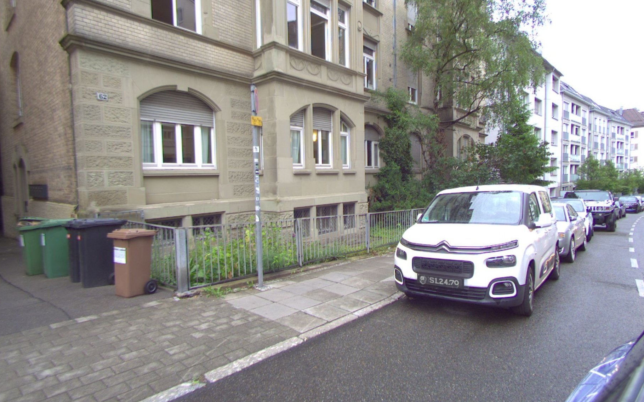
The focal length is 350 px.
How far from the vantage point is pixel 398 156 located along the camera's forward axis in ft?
53.0

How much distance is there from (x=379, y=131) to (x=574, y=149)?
164ft

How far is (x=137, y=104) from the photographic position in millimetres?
7773

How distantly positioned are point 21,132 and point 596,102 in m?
70.3

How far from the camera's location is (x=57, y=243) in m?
6.49

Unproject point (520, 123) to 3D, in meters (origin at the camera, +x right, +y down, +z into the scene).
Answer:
(15.28, -5.74, 27.14)

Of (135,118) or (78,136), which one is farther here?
(135,118)

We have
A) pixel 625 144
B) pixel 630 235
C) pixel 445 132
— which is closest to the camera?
pixel 630 235

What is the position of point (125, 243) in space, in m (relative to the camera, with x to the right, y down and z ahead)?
(-2.74, 0.57, 4.88)

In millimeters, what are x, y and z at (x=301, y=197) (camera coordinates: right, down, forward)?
(-589, -90, 10280)

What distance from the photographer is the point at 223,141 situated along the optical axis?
9441 mm

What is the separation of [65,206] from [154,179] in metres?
2.04

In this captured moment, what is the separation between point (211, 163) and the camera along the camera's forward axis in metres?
9.48

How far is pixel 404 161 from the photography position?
16.1m

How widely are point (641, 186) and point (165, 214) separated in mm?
75340

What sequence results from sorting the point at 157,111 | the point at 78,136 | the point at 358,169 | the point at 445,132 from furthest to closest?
the point at 445,132, the point at 358,169, the point at 157,111, the point at 78,136

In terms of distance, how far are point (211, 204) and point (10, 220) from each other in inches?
410

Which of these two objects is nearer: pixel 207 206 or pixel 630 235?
pixel 207 206

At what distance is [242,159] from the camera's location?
993 centimetres

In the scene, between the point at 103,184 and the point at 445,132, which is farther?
the point at 445,132

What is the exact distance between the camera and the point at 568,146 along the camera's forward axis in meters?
48.8

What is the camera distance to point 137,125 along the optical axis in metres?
7.77

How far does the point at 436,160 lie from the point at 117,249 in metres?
13.8
